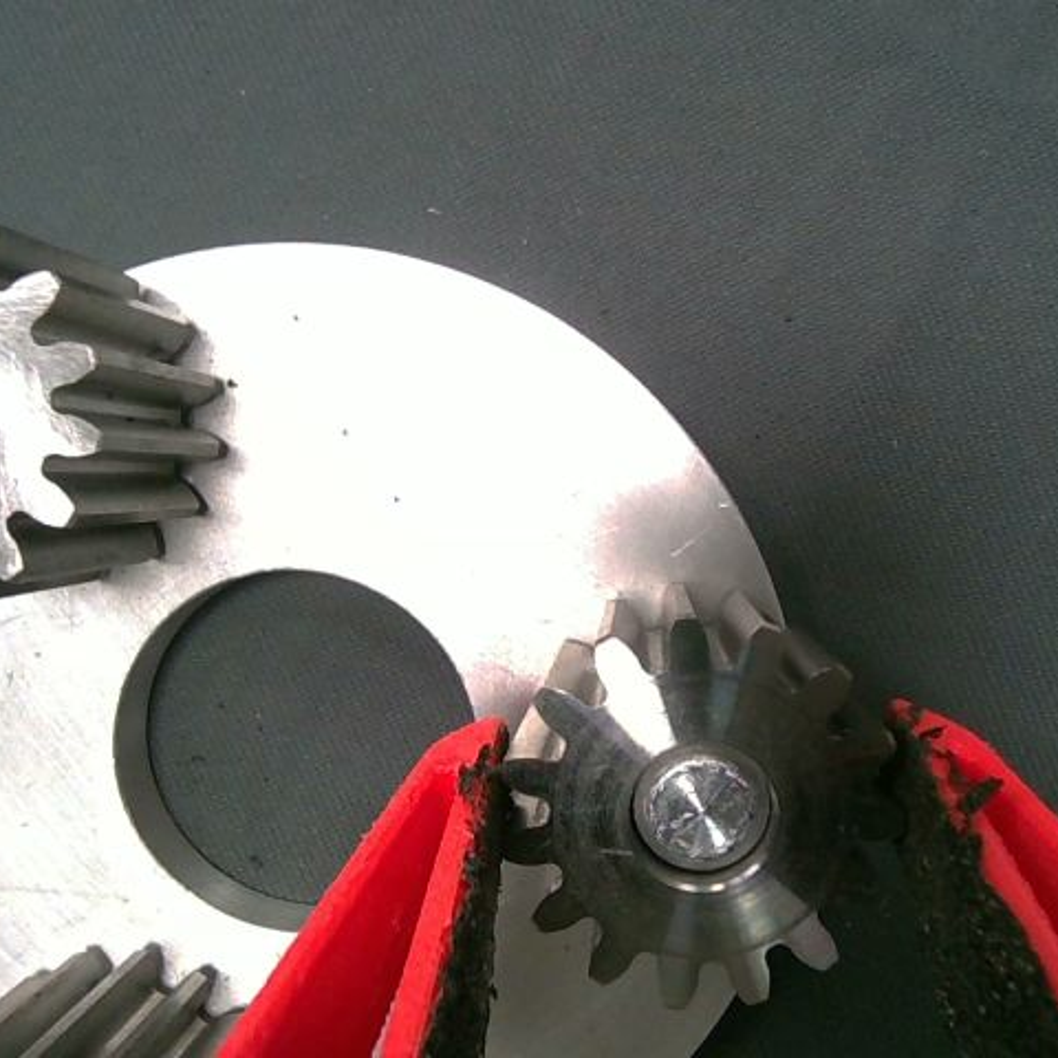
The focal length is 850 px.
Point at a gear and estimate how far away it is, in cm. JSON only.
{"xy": [695, 761], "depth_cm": 8.3}
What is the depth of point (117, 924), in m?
0.116
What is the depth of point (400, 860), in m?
0.078
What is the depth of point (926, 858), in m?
0.085
